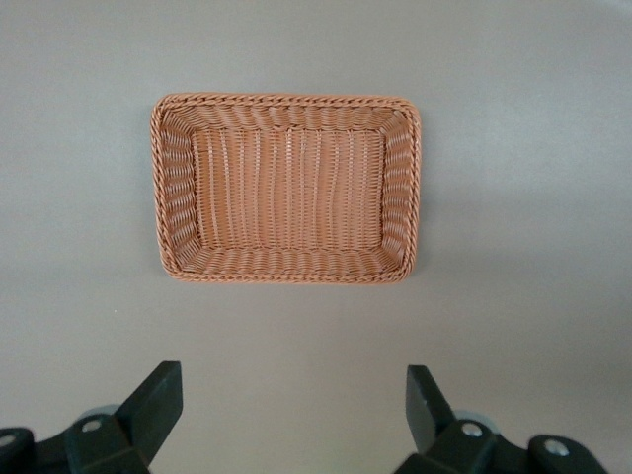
Operator: Left or right: which way must the jaws travel to line up with the brown rectangular wicker basket at x=286, y=104? Reply in plain English.
Robot: Left for the brown rectangular wicker basket at x=286, y=104.
Operator: How far past the fingertips, in the pointing direction, is the brown rectangular wicker basket at x=286, y=104 (mm)? A rough figure will do. Reply in plain English.
Robot: Around 336 millimeters to go.
